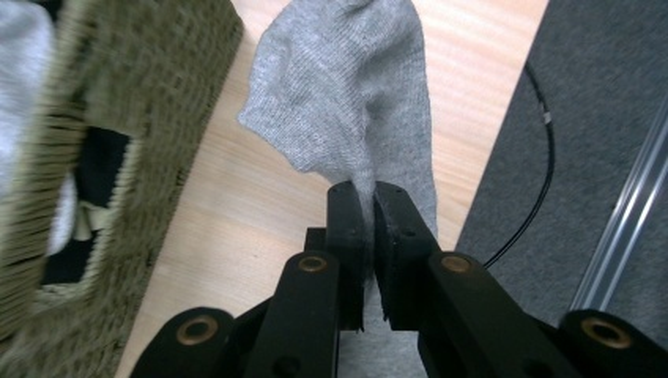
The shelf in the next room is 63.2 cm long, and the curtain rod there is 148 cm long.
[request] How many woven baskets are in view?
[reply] Just one
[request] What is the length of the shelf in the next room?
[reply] 63.2 cm
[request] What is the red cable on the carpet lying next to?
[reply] The cable is black, not red; it lies beside the wooden surface
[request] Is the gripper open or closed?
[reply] The gripper is closed, pinching the grey fabric between its fingers.
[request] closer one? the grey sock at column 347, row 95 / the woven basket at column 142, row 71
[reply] The grey sock
